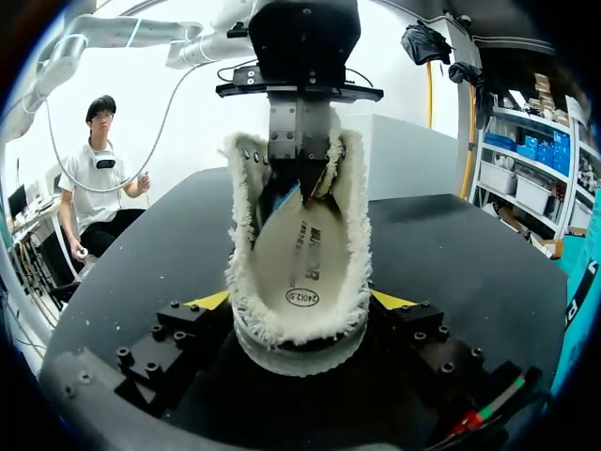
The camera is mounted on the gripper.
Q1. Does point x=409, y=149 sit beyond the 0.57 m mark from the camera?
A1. no

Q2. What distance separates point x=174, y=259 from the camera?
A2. 0.164 m

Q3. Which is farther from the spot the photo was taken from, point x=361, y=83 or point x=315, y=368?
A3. point x=361, y=83

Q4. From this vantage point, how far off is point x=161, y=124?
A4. 1.044 m

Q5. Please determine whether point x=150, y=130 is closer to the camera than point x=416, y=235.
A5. no

